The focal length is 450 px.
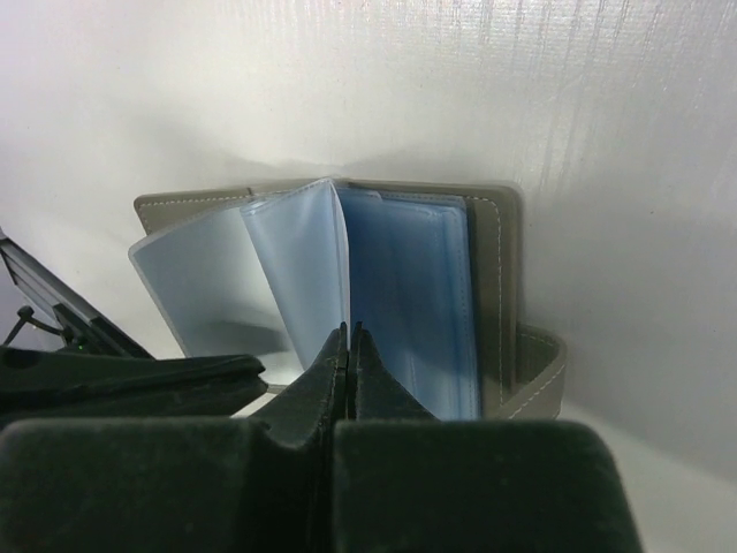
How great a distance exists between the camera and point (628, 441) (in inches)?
4.97

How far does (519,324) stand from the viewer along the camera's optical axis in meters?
0.134

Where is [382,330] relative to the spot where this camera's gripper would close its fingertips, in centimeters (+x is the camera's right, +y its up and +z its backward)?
(1.0, 0.1, -2.1)

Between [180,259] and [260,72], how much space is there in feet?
0.284

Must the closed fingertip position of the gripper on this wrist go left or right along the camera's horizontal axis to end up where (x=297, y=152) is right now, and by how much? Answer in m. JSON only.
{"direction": "left", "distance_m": 0.021}

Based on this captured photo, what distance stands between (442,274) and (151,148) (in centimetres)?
17.9

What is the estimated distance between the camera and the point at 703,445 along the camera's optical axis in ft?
0.371

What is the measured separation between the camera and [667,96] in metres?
0.090

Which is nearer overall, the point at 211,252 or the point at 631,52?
the point at 631,52

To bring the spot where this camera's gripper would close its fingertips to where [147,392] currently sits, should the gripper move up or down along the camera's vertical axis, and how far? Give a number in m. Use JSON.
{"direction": "down", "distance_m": 0.020}

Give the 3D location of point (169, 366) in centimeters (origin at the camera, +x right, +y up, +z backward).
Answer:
(-7.4, -3.2, -16.4)

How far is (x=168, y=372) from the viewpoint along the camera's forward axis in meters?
0.161

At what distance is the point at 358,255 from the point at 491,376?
2.40 inches

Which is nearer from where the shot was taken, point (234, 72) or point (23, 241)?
point (234, 72)

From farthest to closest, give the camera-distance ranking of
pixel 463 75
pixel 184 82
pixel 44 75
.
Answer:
pixel 44 75
pixel 184 82
pixel 463 75

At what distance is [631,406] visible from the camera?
0.398 ft

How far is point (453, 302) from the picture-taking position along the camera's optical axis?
14.1 centimetres

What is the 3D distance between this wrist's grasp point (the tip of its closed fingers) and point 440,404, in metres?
0.043

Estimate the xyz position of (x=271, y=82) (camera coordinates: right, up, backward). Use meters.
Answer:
(-0.036, 0.070, -0.159)

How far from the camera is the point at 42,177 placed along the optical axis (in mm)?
373

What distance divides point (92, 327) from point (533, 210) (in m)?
0.471

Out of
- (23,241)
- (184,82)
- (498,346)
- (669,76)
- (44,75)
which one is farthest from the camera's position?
(23,241)

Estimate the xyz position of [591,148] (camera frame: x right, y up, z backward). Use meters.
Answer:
(0.050, 0.030, -0.103)

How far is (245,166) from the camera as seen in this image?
188 millimetres

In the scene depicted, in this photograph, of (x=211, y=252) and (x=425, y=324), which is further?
(x=211, y=252)

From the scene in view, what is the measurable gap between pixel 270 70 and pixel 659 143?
0.405 ft

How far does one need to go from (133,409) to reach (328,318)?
75 mm
